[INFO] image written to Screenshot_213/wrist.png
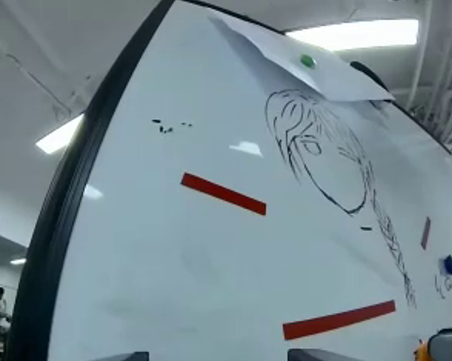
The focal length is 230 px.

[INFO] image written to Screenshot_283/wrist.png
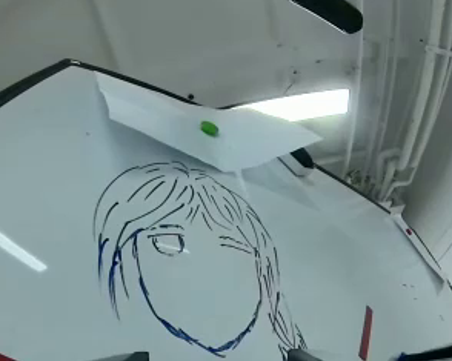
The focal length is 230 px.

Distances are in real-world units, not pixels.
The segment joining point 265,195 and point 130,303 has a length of 20.9 cm.
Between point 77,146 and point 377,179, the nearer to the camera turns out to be point 77,146.
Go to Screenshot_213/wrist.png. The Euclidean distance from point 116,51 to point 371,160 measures 269.9 cm.
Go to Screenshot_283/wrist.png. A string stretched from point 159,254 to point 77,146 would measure 12.5 cm.
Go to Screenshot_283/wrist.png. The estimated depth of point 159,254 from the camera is 13.9 cm.
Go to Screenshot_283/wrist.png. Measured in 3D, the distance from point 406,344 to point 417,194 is 306.0 cm.
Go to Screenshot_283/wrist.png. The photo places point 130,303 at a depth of 10.4 cm.
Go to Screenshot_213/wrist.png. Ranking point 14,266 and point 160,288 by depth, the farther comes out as point 14,266.
